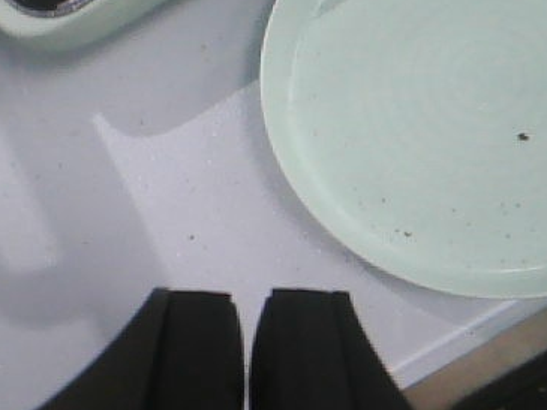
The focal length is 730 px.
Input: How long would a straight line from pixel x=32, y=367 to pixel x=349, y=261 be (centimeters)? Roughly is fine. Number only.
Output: 15
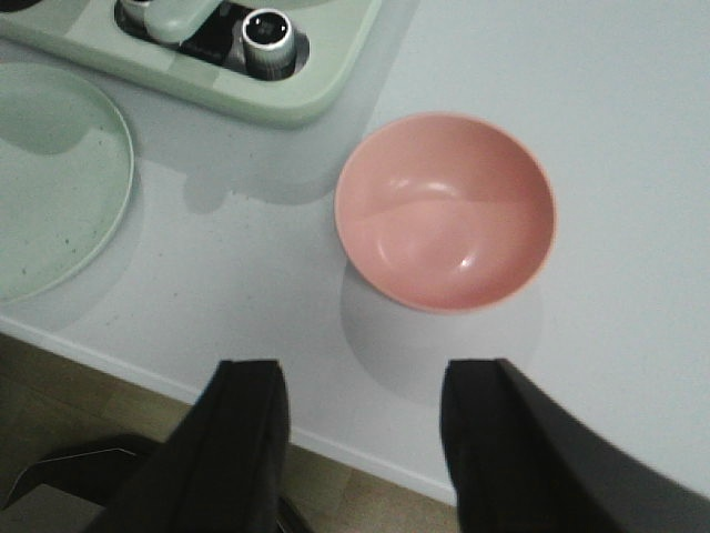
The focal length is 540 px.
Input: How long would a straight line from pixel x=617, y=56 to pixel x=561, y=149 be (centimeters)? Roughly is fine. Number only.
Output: 10
